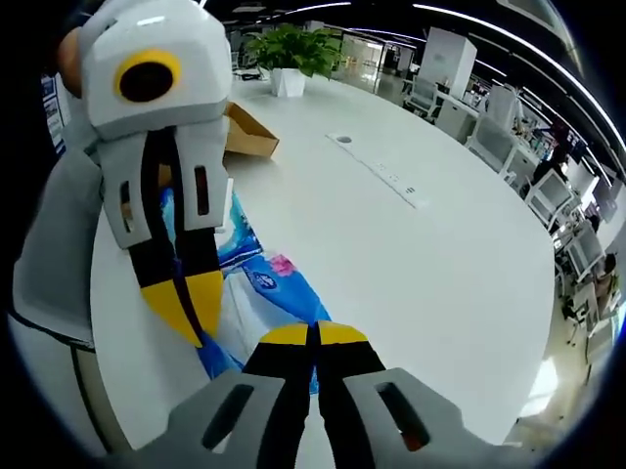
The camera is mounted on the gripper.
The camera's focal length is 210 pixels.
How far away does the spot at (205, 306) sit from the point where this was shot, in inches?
3.7 in.
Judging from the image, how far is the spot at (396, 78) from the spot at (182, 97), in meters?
6.372 m.
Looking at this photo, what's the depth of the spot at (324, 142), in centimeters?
45.5 cm.
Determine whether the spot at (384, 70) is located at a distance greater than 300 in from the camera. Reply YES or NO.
NO.
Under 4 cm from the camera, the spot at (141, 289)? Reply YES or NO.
NO.
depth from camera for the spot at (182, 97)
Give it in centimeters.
6.3 cm.
